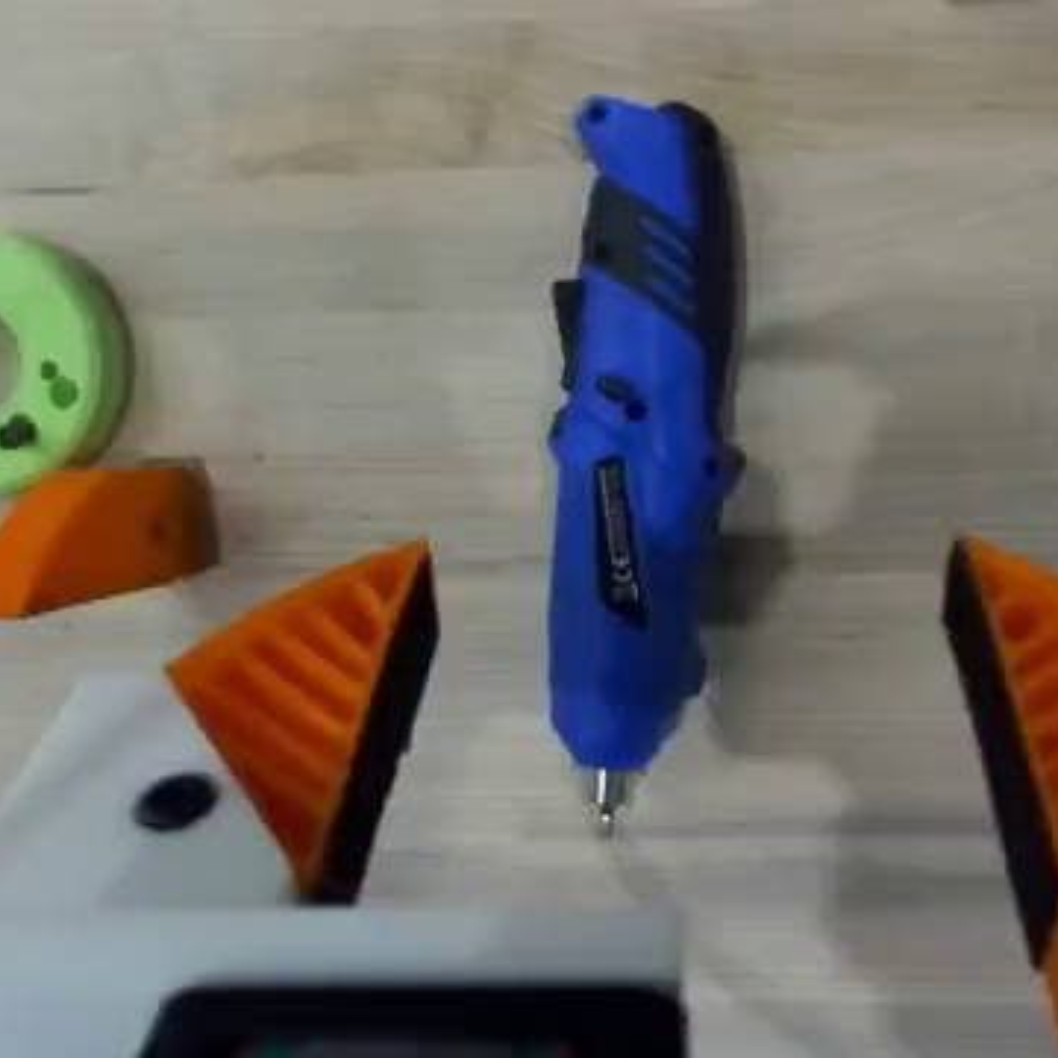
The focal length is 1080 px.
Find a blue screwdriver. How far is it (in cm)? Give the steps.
Pixel: (648, 307)
Edges: (646, 107), (646, 768)
Span in pixels = 768 - 107 = 661 px
Actual span: about 19.9 cm
Distance from the camera = focal length * actual span / span in pixels = 1080 * 19.9 / 661 = 32.5 cm
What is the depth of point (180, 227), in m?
0.37
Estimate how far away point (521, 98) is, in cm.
35.4
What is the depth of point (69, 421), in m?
0.35
